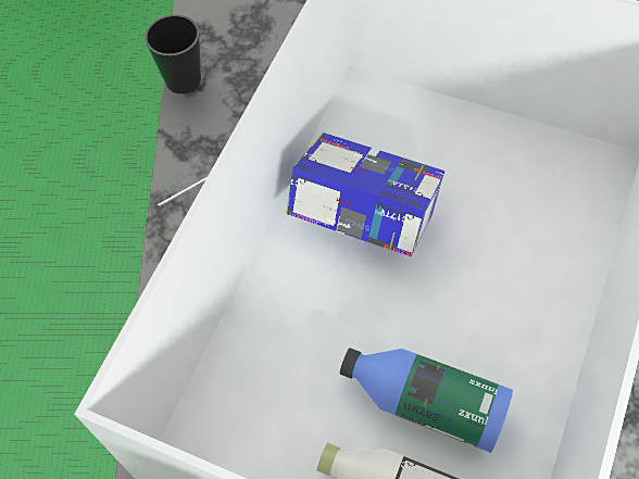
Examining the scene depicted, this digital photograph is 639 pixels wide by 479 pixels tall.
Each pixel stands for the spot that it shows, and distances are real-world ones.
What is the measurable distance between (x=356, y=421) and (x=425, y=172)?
0.291m

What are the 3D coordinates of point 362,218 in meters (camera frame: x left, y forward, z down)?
(-0.047, 0.904, -0.023)

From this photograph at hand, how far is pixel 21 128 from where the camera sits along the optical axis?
2.251 m

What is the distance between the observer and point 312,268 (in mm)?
950

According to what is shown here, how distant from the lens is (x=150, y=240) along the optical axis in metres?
0.976

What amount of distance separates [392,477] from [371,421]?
0.313ft

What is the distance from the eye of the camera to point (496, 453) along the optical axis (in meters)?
0.842

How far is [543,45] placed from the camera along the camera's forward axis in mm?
937

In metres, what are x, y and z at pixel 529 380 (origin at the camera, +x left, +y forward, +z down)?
(-0.224, 0.880, 0.151)

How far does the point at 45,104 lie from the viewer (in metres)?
2.291

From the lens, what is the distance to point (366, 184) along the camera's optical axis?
89.7cm

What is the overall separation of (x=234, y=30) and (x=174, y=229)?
0.324m

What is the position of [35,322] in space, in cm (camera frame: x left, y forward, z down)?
(69.3, 196.2, 20.1)

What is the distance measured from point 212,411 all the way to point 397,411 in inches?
7.81

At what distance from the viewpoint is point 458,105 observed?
1.062 metres

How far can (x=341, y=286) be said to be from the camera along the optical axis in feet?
3.079
